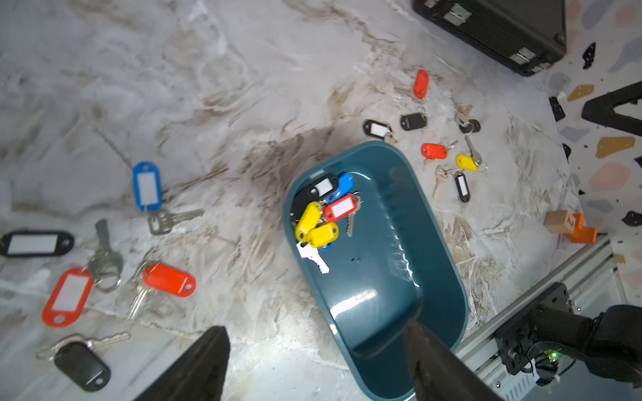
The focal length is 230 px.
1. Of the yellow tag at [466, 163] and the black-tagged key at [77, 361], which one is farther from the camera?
the yellow tag
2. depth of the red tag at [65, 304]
approx. 18.6 cm
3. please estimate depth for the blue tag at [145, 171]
approx. 22.8 cm
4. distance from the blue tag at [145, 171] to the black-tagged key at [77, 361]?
approx. 16.8 cm
